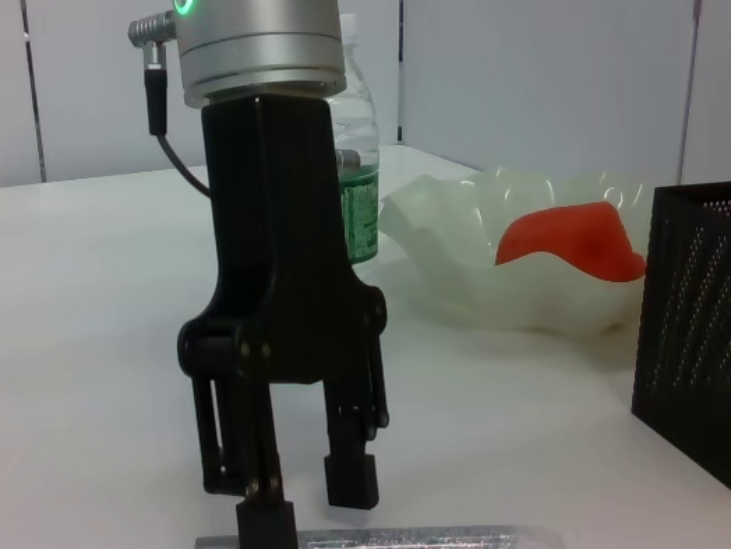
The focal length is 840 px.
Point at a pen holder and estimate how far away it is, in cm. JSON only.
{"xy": [699, 394], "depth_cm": 35.5}
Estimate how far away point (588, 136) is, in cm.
73.4
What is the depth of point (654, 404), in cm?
38.3
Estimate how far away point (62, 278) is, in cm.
58.6
